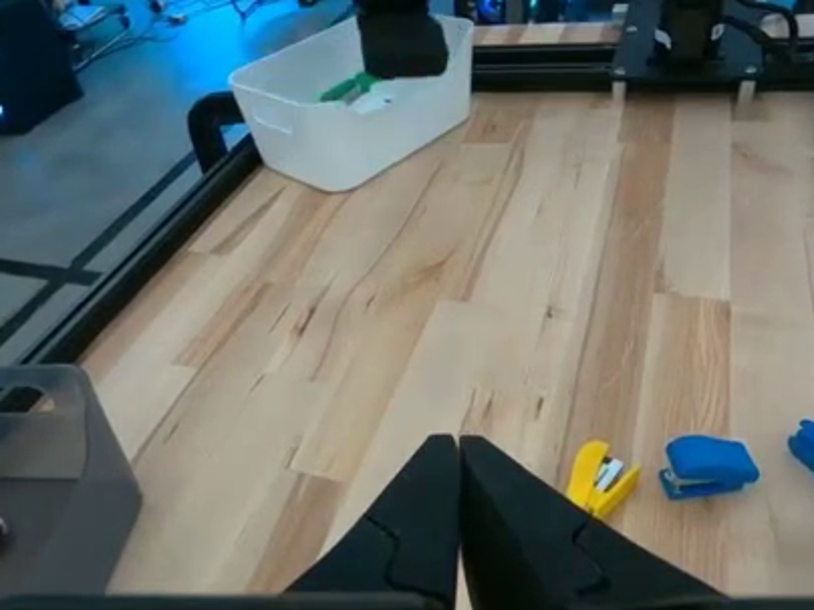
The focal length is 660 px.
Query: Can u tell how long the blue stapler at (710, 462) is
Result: 38 mm.
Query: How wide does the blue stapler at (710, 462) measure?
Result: 26 mm.
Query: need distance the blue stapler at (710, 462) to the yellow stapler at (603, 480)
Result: 47 mm.
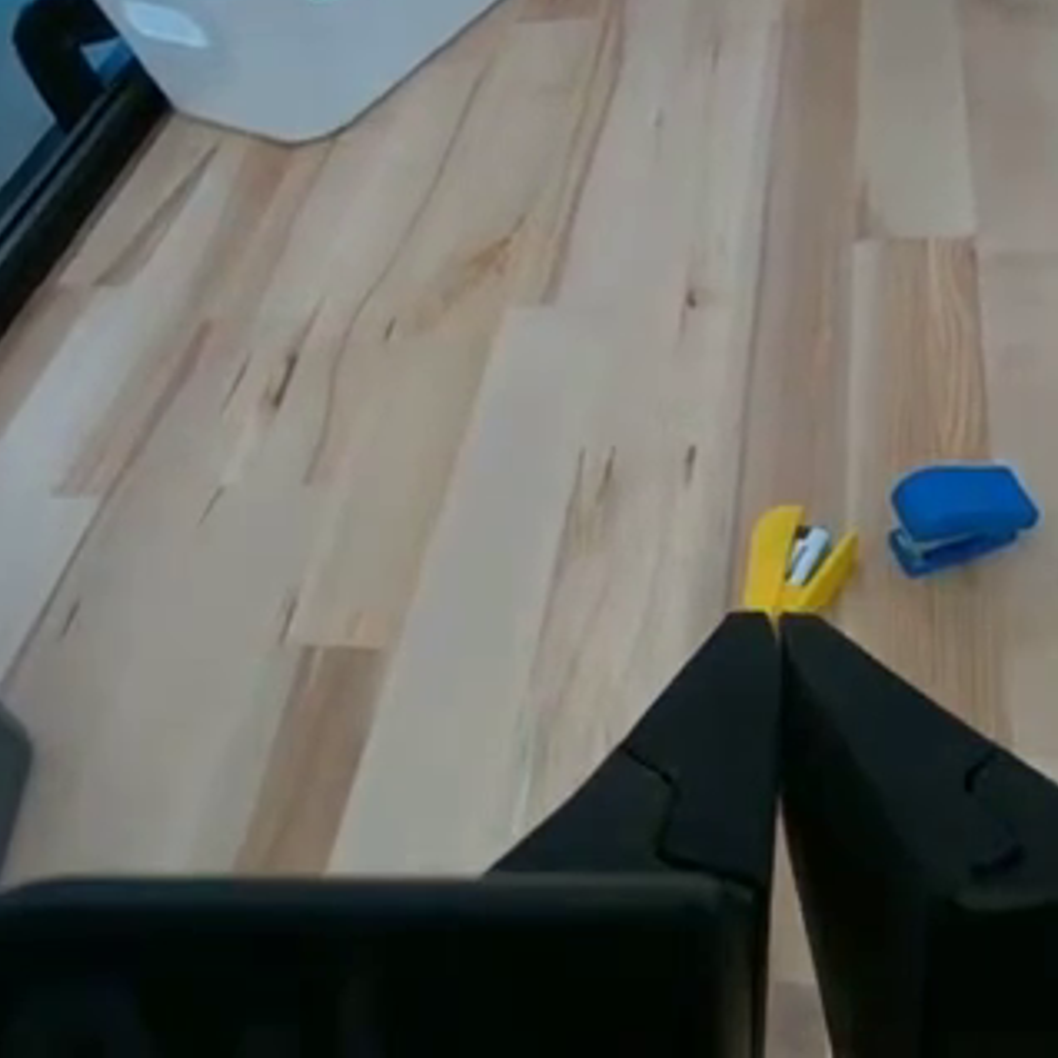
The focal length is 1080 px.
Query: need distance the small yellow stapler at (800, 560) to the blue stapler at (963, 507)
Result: 47 mm.
